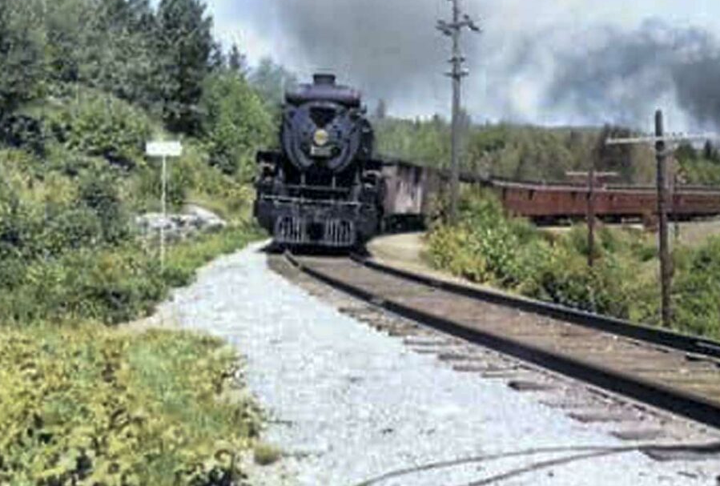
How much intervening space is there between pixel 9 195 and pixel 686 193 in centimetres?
4648

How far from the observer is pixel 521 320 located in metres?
13.8

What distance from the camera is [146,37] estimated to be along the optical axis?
234ft

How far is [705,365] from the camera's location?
991cm

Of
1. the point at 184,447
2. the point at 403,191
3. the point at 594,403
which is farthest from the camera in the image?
the point at 403,191

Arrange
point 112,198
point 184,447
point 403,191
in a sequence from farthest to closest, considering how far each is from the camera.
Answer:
point 403,191 > point 112,198 > point 184,447

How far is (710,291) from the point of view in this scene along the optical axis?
37.0 meters

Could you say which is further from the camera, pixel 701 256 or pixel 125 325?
pixel 701 256

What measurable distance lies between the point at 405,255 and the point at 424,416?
25193mm

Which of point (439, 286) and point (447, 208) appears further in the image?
point (447, 208)

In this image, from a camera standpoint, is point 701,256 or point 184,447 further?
point 701,256

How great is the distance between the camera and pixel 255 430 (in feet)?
21.8

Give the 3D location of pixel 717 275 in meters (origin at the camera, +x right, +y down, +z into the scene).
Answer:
(12.13, 1.09, 39.42)

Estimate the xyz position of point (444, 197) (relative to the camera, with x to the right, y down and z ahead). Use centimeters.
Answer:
(310, -168, 4305)

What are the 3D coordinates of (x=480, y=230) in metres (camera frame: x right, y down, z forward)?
(3.49, -0.37, 33.63)

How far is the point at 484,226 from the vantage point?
117 feet

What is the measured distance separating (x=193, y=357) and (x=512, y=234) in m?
28.6

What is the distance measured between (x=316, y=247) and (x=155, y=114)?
119 feet

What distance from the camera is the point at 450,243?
103ft

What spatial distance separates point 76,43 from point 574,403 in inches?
2190

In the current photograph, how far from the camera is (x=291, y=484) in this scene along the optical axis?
5499mm

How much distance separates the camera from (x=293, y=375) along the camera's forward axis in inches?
353

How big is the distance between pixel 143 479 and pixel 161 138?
46101mm
